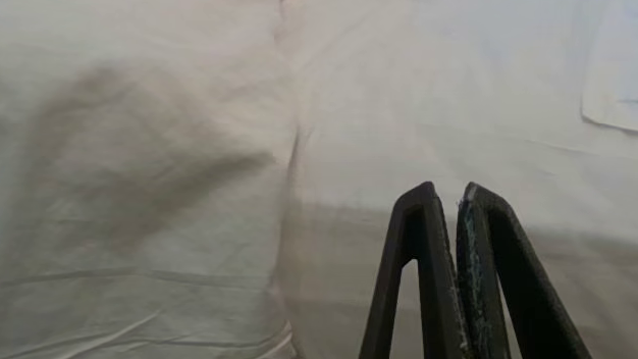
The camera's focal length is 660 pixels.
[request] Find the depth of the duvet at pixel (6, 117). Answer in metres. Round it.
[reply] approx. 0.36 metres
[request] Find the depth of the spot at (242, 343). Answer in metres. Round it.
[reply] approx. 0.40 metres
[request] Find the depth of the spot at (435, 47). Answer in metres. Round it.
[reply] approx. 0.49 metres
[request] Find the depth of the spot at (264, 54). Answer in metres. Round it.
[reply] approx. 0.43 metres
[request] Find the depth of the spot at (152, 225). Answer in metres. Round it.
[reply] approx. 0.38 metres
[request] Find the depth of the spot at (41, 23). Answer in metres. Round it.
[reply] approx. 0.37 metres
